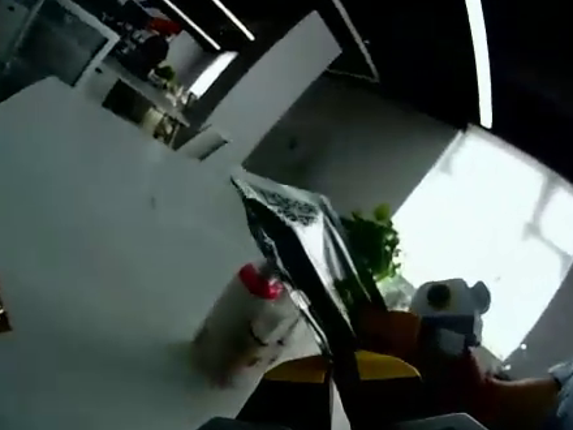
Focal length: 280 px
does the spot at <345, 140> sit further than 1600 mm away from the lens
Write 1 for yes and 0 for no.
1
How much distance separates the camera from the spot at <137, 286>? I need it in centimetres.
roughly 30.9 cm
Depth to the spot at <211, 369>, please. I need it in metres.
roughly 0.263 m
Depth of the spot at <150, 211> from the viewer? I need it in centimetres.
roughly 50.5 cm
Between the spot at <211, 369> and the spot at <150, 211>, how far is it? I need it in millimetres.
roughly 351 mm
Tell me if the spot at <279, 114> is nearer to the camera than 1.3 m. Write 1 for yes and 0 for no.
0
